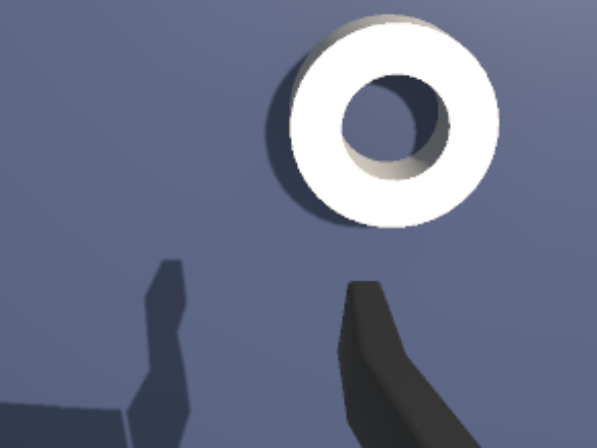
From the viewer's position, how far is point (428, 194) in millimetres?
260

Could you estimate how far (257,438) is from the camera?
31.2 cm

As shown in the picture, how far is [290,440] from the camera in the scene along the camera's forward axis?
1.026 ft

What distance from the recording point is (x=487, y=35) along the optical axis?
26.2cm
